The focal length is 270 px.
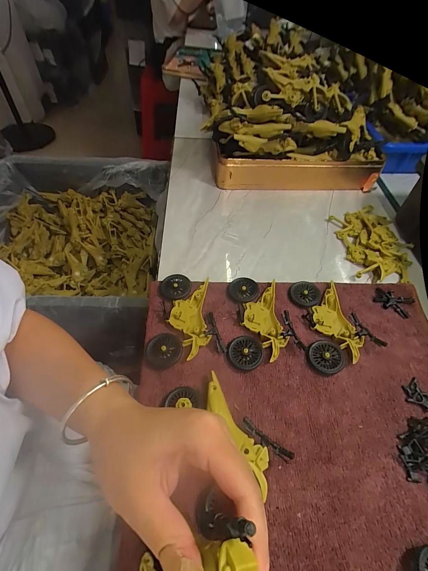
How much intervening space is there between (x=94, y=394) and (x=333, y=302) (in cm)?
27.5

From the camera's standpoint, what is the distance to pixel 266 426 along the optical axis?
0.850 feet

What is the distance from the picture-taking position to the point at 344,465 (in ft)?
0.794

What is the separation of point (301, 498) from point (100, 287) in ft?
1.682

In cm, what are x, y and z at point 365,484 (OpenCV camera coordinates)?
(12.9, 16.9, 23.4)

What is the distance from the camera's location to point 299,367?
293 mm

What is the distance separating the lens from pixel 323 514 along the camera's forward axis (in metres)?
0.221

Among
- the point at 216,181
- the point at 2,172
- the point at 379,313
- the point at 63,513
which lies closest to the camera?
the point at 63,513

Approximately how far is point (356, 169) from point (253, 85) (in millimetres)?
218

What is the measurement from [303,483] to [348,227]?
0.346m

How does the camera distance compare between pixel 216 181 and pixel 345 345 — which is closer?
pixel 345 345

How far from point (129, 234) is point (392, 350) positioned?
23.08 inches

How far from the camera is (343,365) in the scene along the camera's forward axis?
287 millimetres

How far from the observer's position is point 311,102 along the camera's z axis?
1.403ft

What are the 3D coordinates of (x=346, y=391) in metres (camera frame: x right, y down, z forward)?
(0.135, 0.108, 0.279)

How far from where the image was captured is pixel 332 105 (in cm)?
44.4

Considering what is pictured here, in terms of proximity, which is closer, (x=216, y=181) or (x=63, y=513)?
(x=63, y=513)

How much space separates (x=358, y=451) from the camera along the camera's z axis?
9.78 inches

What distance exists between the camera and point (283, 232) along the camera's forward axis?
0.423m

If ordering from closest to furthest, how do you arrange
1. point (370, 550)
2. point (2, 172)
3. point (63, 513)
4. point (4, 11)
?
point (370, 550) → point (63, 513) → point (2, 172) → point (4, 11)

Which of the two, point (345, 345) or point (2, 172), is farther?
point (2, 172)

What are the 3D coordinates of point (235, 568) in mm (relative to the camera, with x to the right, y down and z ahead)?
(9, 118, 114)

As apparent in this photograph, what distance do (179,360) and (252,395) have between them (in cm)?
8.2
